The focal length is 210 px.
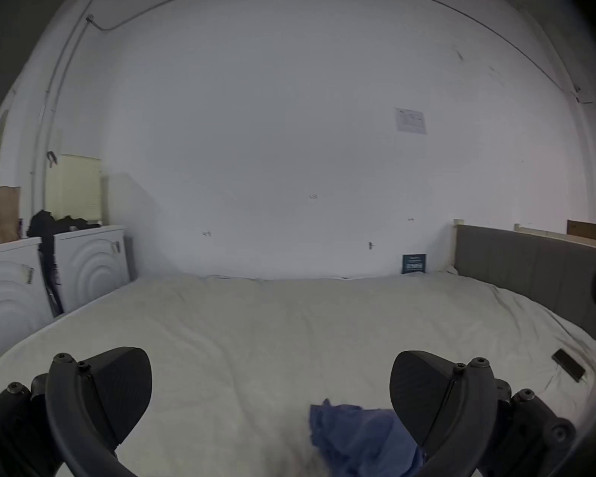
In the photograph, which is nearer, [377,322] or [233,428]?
[233,428]

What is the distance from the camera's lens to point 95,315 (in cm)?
53.7

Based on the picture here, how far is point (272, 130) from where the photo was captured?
1160 mm

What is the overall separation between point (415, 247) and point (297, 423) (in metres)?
1.228

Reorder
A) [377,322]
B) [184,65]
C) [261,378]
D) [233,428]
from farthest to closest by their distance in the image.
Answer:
[184,65], [377,322], [261,378], [233,428]

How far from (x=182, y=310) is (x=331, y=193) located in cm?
96.2

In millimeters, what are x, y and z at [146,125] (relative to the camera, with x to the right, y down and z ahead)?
(-1051, -822, 1133)

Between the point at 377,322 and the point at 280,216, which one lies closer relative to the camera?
the point at 377,322

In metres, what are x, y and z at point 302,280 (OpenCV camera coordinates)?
(0.025, 0.225, 1.151)

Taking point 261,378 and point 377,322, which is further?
point 377,322

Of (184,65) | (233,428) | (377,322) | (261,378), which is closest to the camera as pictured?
(233,428)

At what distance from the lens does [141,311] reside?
64.0cm

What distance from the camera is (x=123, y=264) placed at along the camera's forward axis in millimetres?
1080

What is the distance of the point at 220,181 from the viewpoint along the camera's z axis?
1.192 meters

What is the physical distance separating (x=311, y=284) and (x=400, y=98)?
1313 mm

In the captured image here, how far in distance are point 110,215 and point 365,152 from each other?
1.838 metres

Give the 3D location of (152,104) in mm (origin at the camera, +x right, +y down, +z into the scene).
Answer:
(-1014, -992, 1112)

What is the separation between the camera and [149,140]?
1.149m

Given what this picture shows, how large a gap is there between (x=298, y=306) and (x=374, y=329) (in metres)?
0.312

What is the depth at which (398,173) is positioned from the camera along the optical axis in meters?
1.191

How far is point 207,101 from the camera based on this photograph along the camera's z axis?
1126 millimetres

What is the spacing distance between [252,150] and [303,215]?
0.482 m

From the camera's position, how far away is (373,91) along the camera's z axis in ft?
3.699
